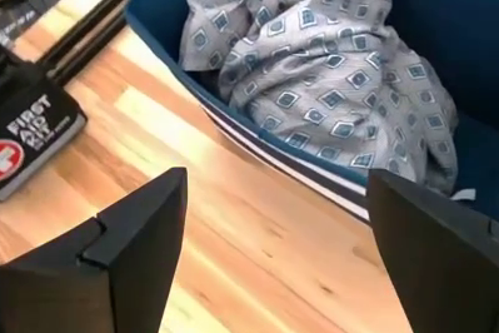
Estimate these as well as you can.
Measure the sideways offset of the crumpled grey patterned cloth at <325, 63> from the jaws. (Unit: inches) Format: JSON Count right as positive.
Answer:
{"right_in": 3}
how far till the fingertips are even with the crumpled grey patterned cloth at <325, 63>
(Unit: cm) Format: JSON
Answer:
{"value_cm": 27}
